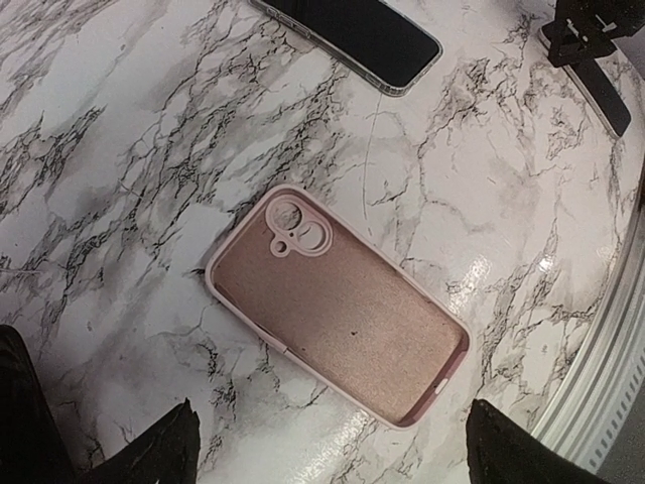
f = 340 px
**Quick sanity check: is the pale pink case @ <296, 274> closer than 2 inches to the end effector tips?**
No.

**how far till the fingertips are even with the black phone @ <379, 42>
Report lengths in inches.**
8

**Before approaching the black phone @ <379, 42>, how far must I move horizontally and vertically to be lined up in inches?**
1 right; 5 up

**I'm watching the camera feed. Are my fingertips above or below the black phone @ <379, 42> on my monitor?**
Below.

